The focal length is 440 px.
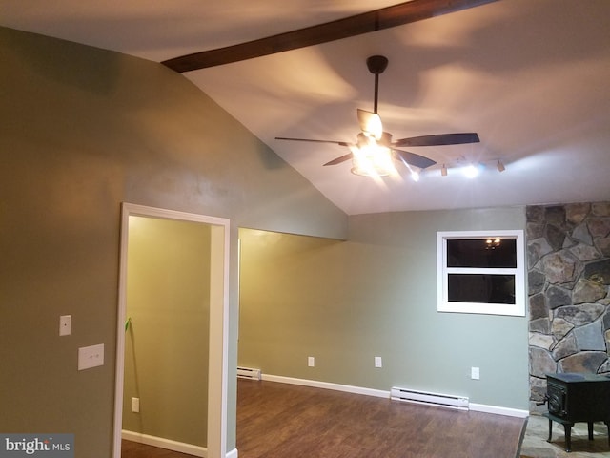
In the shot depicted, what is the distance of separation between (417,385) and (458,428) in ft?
2.95

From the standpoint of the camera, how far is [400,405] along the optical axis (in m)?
5.25

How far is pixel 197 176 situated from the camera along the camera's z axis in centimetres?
342

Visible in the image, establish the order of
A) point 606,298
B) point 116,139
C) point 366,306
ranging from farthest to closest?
point 366,306
point 606,298
point 116,139

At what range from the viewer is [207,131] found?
139 inches

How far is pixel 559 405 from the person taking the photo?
12.8ft

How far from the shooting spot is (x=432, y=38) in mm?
2457

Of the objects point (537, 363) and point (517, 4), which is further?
point (537, 363)

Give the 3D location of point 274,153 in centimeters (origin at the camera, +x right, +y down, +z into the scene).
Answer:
(-29, -74, 430)

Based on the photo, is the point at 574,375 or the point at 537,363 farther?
the point at 537,363

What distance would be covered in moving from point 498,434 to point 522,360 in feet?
2.99

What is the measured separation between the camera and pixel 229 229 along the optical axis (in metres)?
3.71

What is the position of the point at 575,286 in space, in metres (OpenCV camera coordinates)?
(2.86, 0.61, 4.67)

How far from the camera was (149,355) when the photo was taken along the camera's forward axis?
408 centimetres

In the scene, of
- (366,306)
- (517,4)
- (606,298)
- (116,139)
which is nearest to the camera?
(517,4)

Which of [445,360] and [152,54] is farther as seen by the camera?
[445,360]

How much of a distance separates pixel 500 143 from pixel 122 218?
292cm

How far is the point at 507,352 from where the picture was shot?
16.1 feet

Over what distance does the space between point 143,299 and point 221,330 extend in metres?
0.98

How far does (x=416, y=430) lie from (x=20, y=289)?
3813 mm

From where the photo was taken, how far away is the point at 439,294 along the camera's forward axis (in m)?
5.32

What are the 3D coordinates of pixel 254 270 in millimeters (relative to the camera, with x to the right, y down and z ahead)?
(-741, 614, 6535)

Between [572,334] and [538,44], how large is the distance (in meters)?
3.45
